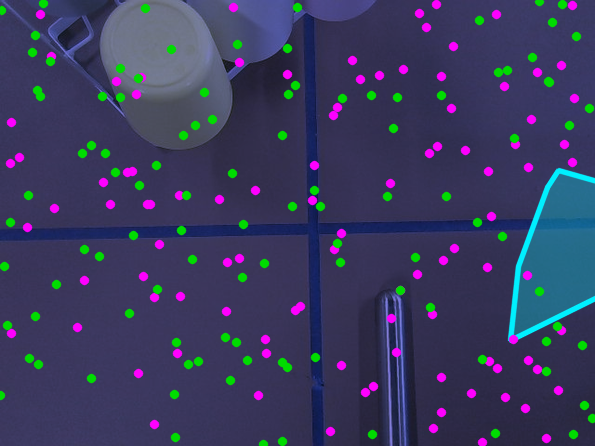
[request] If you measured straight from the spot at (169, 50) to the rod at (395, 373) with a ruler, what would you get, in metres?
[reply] 0.300 m
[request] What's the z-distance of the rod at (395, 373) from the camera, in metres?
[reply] 0.368 m
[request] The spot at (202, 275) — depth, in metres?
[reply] 0.375 m
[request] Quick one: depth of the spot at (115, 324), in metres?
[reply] 0.369 m
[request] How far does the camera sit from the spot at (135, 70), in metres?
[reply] 0.219 m
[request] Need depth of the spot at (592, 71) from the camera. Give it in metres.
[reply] 0.401 m
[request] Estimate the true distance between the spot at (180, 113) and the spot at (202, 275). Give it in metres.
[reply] 0.170 m
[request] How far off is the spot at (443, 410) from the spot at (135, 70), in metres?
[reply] 0.362 m
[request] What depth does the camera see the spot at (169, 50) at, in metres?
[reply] 0.222 m
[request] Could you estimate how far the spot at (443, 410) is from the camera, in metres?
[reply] 0.383 m
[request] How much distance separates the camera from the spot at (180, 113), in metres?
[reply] 0.243 m
